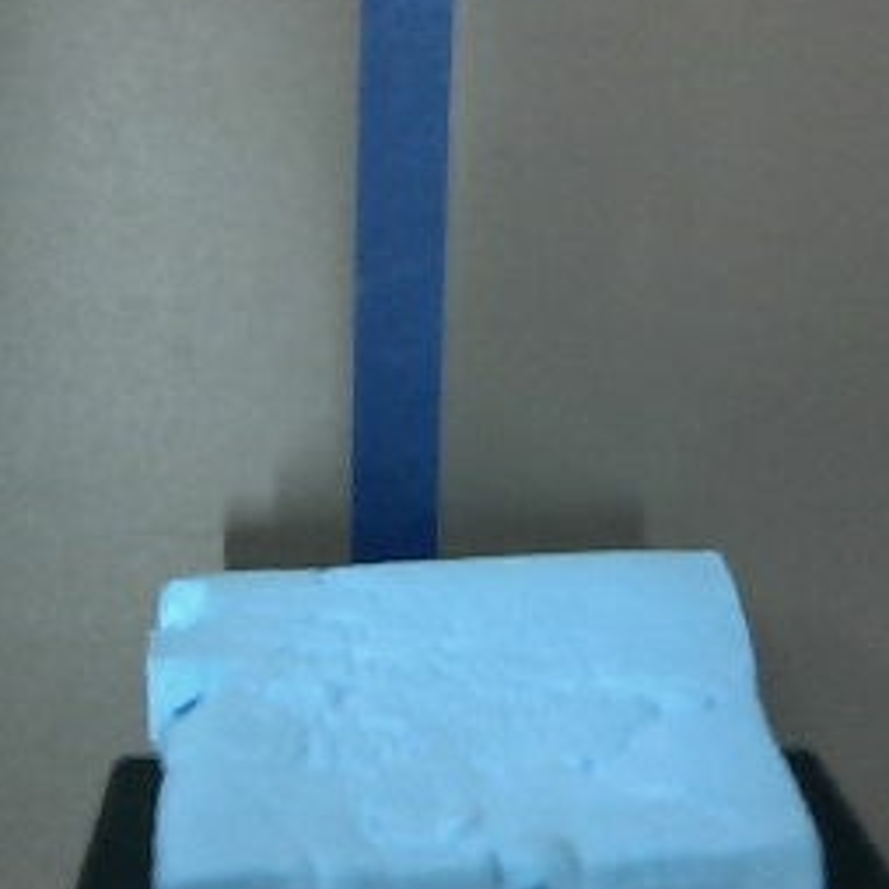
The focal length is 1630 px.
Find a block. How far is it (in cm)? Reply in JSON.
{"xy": [488, 841], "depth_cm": 13.6}
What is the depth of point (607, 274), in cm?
17.8
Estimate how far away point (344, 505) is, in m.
0.187
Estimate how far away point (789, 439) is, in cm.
18.1
